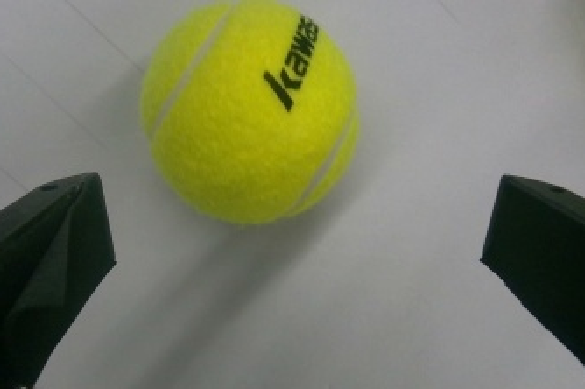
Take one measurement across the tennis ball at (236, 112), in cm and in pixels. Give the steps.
Physical size: about 6.2 cm
Endpoints: (140, 112), (358, 112)
Size in the image = 358 - 140 = 218 px
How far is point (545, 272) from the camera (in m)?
0.075
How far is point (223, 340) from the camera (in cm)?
15.1
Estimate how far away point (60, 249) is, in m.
0.068
